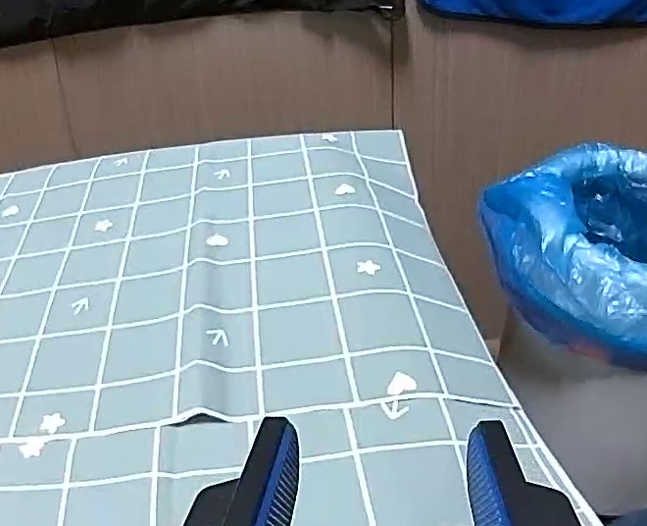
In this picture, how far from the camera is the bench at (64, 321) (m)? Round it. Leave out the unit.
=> 0.36
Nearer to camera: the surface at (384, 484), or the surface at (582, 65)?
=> surface at (384, 484)
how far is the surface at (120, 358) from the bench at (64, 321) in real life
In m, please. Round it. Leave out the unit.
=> 0.06
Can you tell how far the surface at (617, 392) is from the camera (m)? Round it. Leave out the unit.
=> 0.40
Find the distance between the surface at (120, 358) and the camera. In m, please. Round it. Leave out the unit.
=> 0.33
